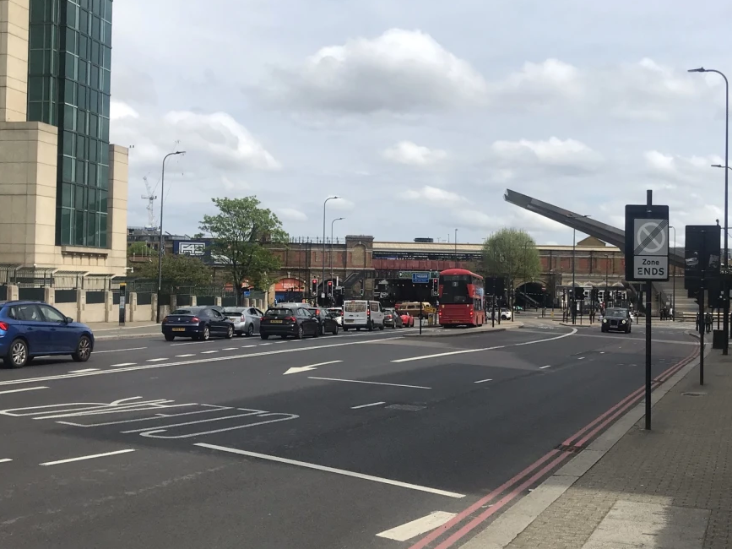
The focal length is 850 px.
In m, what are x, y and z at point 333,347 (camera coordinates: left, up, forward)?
(1.12, -2.59, 30.37)

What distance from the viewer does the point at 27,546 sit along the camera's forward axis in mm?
6486

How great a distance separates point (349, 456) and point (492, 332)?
127ft

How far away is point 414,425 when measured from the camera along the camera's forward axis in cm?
1331

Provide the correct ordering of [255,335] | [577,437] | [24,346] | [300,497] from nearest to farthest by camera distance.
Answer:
[300,497]
[577,437]
[24,346]
[255,335]

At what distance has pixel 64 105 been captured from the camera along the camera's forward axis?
56.4 m

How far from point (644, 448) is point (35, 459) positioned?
755cm

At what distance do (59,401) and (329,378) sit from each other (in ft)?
21.9

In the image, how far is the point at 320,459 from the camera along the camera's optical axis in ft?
33.8

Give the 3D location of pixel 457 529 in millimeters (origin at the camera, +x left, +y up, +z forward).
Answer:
(-800, -2227, 7433)

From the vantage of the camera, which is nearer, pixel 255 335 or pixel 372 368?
pixel 372 368

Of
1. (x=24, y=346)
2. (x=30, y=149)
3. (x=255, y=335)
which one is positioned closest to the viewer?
(x=24, y=346)

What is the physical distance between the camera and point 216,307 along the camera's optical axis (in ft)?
128

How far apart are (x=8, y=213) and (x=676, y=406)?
45.7m

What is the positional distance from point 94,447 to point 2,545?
13.1 feet

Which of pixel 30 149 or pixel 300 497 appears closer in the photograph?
pixel 300 497

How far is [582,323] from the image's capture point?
7245 cm

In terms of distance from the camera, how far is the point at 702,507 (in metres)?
7.88

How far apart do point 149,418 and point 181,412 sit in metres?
0.80

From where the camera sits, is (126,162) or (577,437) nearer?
(577,437)

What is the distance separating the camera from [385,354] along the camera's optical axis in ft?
91.1

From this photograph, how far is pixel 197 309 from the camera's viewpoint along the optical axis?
36458mm

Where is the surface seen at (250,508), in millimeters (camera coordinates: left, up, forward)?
(1048, -2134, 7846)
